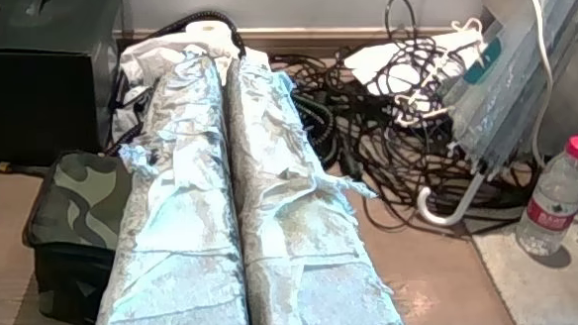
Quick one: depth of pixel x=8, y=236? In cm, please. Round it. Roughly 99 cm.
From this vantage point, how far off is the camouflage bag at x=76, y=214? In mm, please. Around 812 mm.
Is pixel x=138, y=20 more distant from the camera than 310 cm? no
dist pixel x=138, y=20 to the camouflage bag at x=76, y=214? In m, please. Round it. Straight line: 0.70 m.
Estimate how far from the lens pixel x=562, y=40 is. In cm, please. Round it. Pixel x=562, y=40 sits about 98 cm away.
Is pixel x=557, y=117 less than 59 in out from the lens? yes
